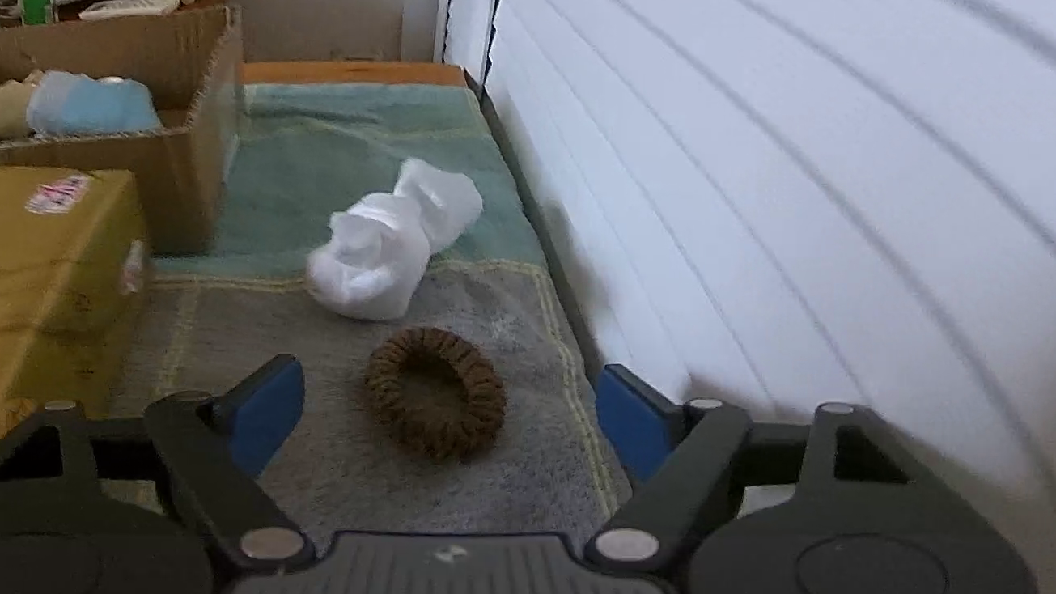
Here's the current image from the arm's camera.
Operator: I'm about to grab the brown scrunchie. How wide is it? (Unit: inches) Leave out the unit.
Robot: 1.8
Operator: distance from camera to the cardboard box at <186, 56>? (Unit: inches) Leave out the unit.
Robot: 12.6
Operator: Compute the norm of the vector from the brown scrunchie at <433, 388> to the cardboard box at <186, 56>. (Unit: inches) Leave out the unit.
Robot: 9.8
